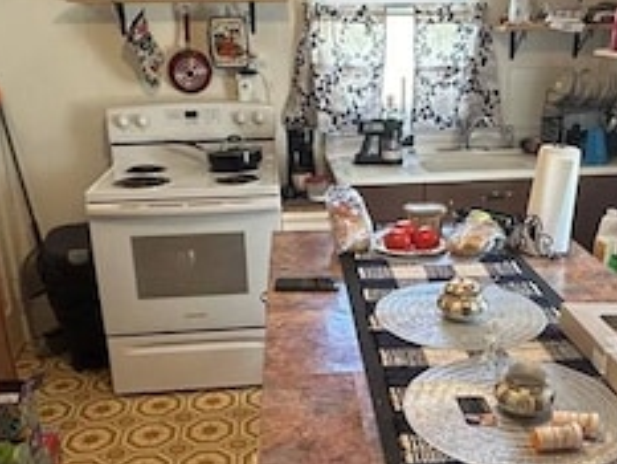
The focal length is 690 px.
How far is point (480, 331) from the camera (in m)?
1.451
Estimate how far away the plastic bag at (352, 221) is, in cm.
187.4
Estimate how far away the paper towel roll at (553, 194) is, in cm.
183.9
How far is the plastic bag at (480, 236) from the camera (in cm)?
188.7
